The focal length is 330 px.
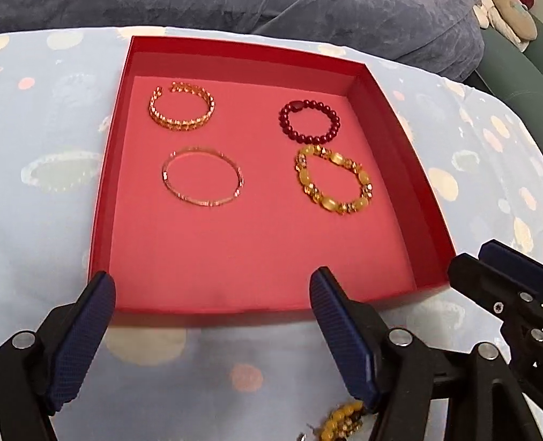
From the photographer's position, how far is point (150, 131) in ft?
0.829

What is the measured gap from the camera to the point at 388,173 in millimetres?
294

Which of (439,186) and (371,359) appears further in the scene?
(439,186)

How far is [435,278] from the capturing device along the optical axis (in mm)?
236

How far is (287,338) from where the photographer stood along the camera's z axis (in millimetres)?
207

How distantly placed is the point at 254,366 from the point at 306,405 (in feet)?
0.146

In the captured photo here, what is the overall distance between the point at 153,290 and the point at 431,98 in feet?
1.484

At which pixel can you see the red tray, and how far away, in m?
(422, 179), 0.253 m

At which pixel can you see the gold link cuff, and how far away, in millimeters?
(181, 105), 277 millimeters

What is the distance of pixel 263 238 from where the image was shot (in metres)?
0.237

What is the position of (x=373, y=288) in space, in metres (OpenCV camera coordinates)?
(0.080, 0.052, 0.243)

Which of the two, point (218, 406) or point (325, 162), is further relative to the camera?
point (325, 162)

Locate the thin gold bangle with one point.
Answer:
[203,177]

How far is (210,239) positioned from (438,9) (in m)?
1.159

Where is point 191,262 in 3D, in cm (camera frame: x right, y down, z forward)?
(-5.2, 2.8, 21.1)

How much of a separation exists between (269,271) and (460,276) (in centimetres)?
12.6

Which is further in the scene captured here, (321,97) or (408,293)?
(321,97)

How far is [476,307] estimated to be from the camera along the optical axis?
26.7cm

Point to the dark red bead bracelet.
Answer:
(309, 119)

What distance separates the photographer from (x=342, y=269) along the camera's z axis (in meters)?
0.244

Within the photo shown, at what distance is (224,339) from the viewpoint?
195 mm
